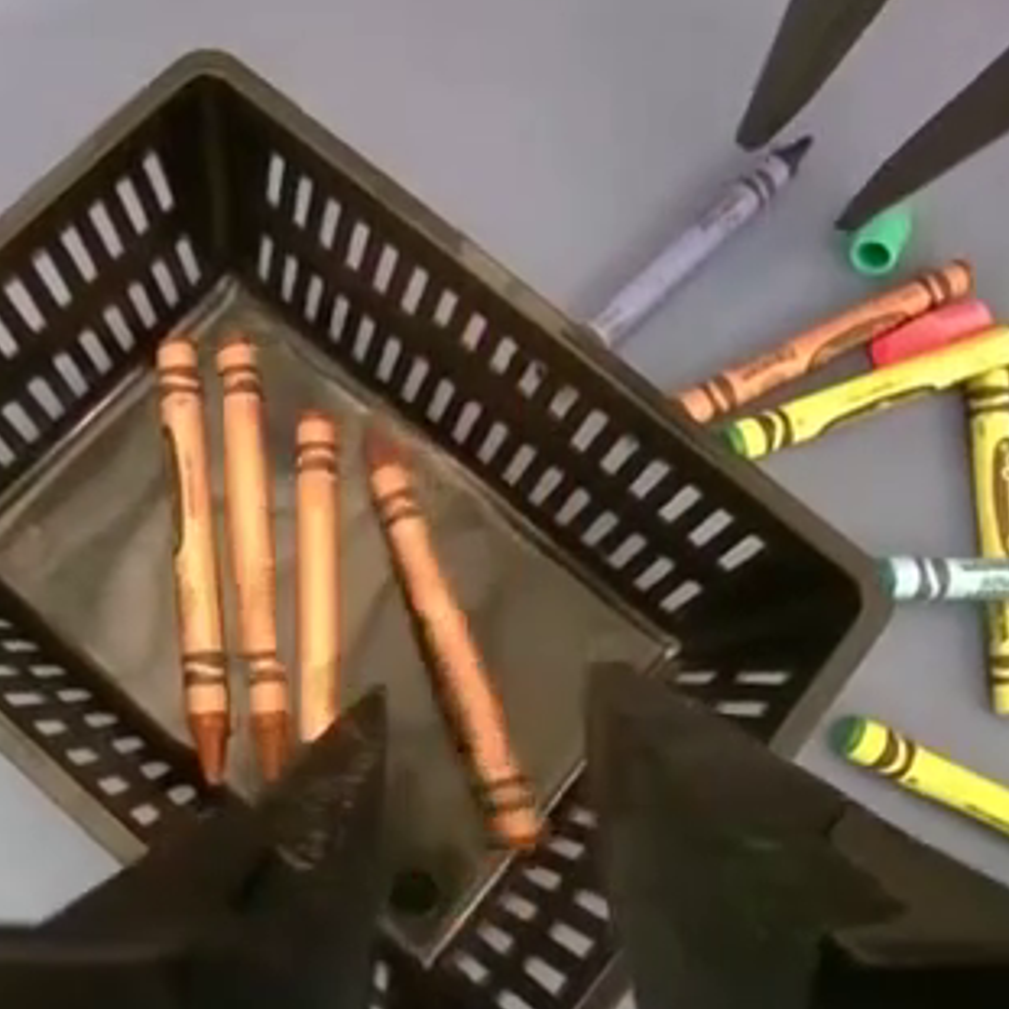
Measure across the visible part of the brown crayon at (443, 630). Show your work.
Actual size ≈ 9.0 cm
Edges: (367, 435), (528, 849)
Size in the image = √((528 - 367)² + (849 - 435)²) = 444 px
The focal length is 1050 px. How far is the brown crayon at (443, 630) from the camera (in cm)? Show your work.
Distance from the camera = focal length × actual size / size in the image = 1050 × 9.0 / 444 = 21.3 cm
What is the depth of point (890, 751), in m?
0.211
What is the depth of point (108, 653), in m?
0.211
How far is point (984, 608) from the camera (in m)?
0.226
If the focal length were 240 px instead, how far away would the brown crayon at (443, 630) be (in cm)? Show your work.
Distance from the camera = focal length × actual size / size in the image = 240 × 9.0 / 444 = 4.9 cm
